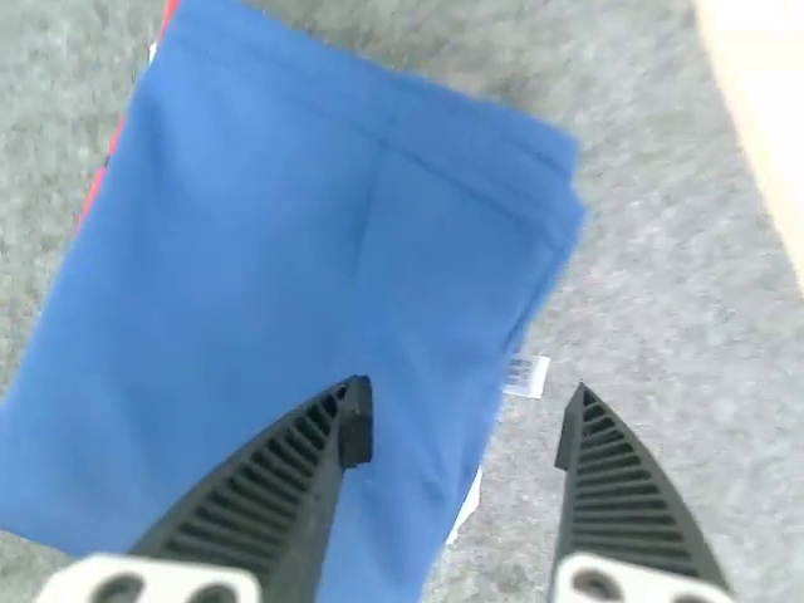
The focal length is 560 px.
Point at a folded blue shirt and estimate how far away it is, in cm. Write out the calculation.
Pixel: (303, 289)
Edge pixels: (74, 241), (494, 420)
Apparent size = √((494 − 74)² + (420 − 241)²) = 457 px
Physical size ≈ 13.8 cm
Depth = focal length × physical size / apparent size = 560 × 13.8 / 457 = 16.9 cm
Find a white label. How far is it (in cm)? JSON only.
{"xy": [526, 372], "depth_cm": 18.7}
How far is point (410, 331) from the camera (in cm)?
17.8
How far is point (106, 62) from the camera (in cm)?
20.9
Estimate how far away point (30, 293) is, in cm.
20.4
